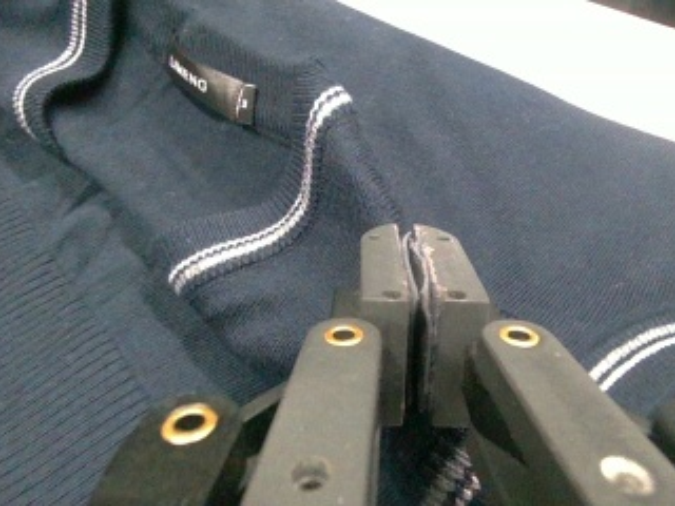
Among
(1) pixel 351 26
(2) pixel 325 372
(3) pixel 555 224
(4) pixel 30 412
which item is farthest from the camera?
(1) pixel 351 26

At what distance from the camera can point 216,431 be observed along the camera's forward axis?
0.058 meters

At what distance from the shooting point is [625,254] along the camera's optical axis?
181mm

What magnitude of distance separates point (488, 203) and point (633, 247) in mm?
62

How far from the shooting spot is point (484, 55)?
324 millimetres

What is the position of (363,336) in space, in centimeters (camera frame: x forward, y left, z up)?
(7.3, -0.4, -1.3)

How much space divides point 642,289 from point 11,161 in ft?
0.954

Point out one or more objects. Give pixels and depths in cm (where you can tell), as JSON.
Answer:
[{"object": "small label", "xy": [211, 87]}, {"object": "sweater", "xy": [555, 180], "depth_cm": 20.9}]

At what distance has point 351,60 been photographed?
0.276m

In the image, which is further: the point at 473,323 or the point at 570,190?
the point at 570,190

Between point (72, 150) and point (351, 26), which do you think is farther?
point (351, 26)

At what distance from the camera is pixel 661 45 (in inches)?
13.59

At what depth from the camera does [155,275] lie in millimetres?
186

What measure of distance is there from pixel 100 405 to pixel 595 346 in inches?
6.58

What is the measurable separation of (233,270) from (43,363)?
7.7 centimetres

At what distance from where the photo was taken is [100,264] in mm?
191

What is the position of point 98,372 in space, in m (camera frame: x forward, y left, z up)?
(0.160, 0.080, -0.040)

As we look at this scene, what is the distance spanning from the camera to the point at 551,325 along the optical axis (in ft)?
0.533
